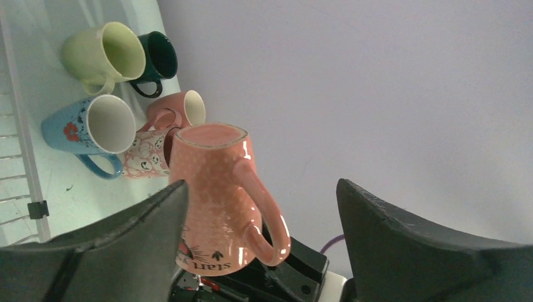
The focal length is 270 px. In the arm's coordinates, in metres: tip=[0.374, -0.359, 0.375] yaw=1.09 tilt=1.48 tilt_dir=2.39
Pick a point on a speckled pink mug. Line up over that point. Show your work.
Speckled pink mug: at (212, 154)
Spot straight below the gripper: (219, 188)
Error right in the image ≈ -0.010 m
Error up in the image ≈ 0.019 m
Image right, in the arm's axes = (cos(yaw), sin(yaw)) = (cos(1.09), sin(1.09)) = (0.462, 0.887)
Image up, in the arm's axes = (-sin(yaw), cos(yaw)) = (-0.887, 0.462)
Move = error right × image right + error up × image up = -0.010 × (0.462, 0.887) + 0.019 × (-0.887, 0.462) = (-0.021, 0.000) m
Target = tip + move = (0.374, -0.359) + (-0.021, 0.000) = (0.353, -0.359) m
Distance to move = √((-0.021)² + 0.000²) = 0.021 m
Lined up before the move (within 0.02 m)? 0.021 ≥ 0.02, so no
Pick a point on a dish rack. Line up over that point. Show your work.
Dish rack: at (16, 174)
Spot straight below the gripper: (219, 188)
Error right in the image ≈ 0.070 m, ignoring height (the point only appears left of the landing spot because of the viewpoint)
Error up in the image ≈ 0.068 m
Image right, in the arm's axes = (cos(yaw), sin(yaw)) = (cos(1.09), sin(1.09)) = (0.462, 0.887)
Image up, in the arm's axes = (-sin(yaw), cos(yaw)) = (-0.887, 0.462)
Move = error right × image right + error up × image up = 0.070 × (0.462, 0.887) + 0.068 × (-0.887, 0.462) = (-0.028, 0.094) m
Target = tip + move = (0.374, -0.359) + (-0.028, 0.094) = (0.346, -0.265) m
Distance to move = √((-0.028)² + 0.094²) = 0.098 m
Lined up before the move (within 0.02 m)? 0.098 ≥ 0.02, so no
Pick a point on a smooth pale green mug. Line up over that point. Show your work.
Smooth pale green mug: at (102, 53)
Spot straight below the gripper: (219, 188)
Error right in the image ≈ 0.071 m, ignoring height (the point only appears left of the landing spot because of the viewpoint)
Error up in the image ≈ 0.242 m
Image right, in the arm's axes = (cos(yaw), sin(yaw)) = (cos(1.09), sin(1.09)) = (0.462, 0.887)
Image up, in the arm's axes = (-sin(yaw), cos(yaw)) = (-0.887, 0.462)
Move = error right × image right + error up × image up = 0.071 × (0.462, 0.887) + 0.242 × (-0.887, 0.462) = (-0.182, 0.175) m
Target = tip + move = (0.374, -0.359) + (-0.182, 0.175) = (0.192, -0.184) m
Distance to move = √((-0.182)² + 0.175²) = 0.252 m
Lined up before the move (within 0.02 m)? 0.252 ≥ 0.02, so no
